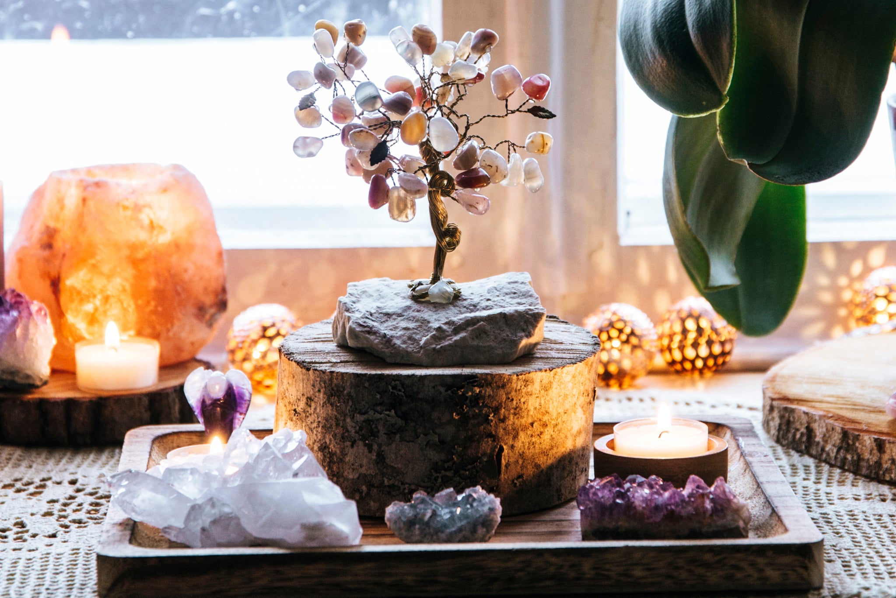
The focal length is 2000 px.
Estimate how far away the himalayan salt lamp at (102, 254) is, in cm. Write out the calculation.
Opposite edges: (6, 266), (224, 266)
Real span ~ 9.5 cm
Span in pixels = 224 - 6 = 218 px
Distance = focal length * real span / span in pixels = 2000 * 9.5 / 218 = 87.2 cm
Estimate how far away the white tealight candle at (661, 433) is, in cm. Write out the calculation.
Opposite edges: (613, 429), (708, 429)
Real span ~ 3.3 cm
Span in pixels = 708 - 613 = 95 px
Distance = focal length * real span / span in pixels = 2000 * 3.3 / 95 = 69.5 cm
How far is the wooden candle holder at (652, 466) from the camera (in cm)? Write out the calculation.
Opposite edges: (593, 459), (727, 462)
Real span ~ 4.6 cm
Span in pixels = sqrt((727 - 593)**2 + (462 - 459)**2) = 134 px
Distance = focal length * real span / span in pixels = 2000 * 4.6 / 134 = 68.7 cm
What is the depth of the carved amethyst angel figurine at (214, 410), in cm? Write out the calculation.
Opposite edges: (222, 372), (222, 442)
Real span ~ 2.6 cm
Span in pixels = 442 - 372 = 70 px
Distance = focal length * real span / span in pixels = 2000 * 2.6 / 70 = 74.3 cm
